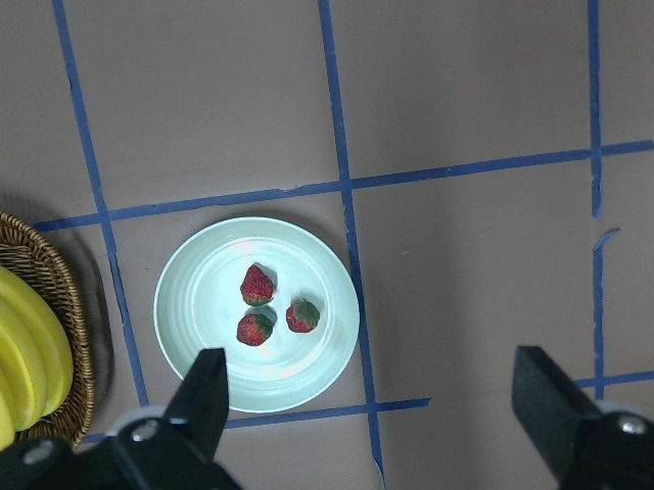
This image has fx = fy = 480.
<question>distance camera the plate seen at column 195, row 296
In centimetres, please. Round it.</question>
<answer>The camera is 48 cm from the plate seen at column 195, row 296.</answer>
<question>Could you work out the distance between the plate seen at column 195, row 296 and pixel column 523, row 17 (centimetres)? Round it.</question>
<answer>They're about 40 cm apart.</answer>
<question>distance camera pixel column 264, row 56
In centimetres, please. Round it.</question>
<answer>It's 44 cm away.</answer>
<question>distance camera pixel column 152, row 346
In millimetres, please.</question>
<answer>495 mm from the camera.</answer>
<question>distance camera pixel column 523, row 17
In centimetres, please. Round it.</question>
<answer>Approximately 43 cm.</answer>
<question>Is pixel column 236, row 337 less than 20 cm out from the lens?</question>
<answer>No</answer>
